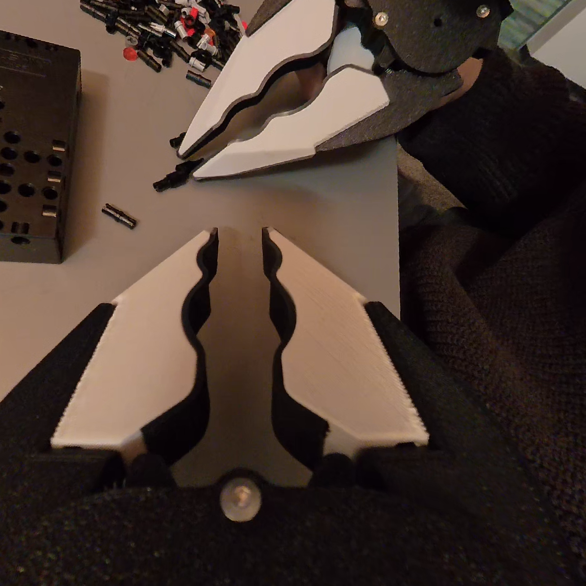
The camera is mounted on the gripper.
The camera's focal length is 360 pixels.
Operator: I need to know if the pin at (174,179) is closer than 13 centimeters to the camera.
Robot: No.
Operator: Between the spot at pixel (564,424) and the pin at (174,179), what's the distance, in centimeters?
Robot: 21.6 centimeters.
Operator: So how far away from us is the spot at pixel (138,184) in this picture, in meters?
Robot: 0.173 meters.
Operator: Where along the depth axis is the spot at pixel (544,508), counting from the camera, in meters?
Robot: 0.171 meters.
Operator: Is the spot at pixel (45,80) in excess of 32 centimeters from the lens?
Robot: No.
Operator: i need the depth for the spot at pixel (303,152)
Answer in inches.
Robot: 7.0 inches.
